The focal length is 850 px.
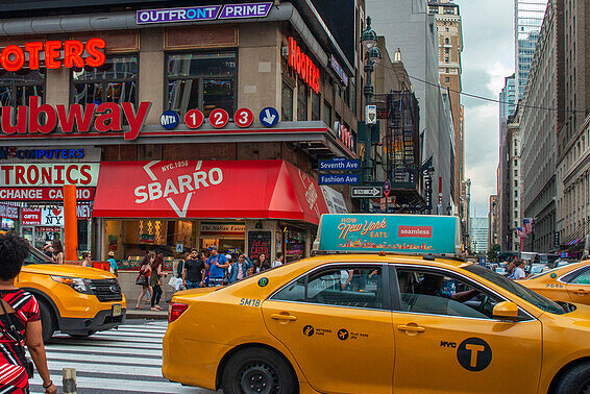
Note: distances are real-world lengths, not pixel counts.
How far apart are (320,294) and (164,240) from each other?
18822mm

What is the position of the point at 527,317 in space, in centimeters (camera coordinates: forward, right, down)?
(791, 207, 107)

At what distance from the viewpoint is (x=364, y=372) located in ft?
26.4

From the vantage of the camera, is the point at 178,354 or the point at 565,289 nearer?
the point at 178,354

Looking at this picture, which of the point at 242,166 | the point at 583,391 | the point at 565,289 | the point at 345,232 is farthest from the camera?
the point at 242,166

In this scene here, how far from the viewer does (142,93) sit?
26642mm

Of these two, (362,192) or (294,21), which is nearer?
(294,21)

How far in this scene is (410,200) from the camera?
59.9m

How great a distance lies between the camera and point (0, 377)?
196 inches

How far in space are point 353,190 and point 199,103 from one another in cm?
754

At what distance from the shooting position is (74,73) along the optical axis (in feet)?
89.3

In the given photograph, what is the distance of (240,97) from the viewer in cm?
2616

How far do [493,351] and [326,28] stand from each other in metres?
24.7

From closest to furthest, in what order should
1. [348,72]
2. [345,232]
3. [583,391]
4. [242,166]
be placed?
[583,391] < [345,232] < [242,166] < [348,72]

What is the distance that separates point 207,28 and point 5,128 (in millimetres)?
7407

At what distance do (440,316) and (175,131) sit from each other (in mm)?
18834

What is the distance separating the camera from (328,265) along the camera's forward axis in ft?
27.5

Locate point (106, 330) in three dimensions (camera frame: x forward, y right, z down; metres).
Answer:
(16.17, -3.63, 2.58)

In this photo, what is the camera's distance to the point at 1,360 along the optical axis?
5.01 meters

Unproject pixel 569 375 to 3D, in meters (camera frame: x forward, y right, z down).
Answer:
(7.72, 2.36, 1.54)

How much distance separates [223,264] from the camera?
22236 mm

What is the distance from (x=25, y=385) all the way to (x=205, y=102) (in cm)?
2187

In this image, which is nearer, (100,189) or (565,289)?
(565,289)
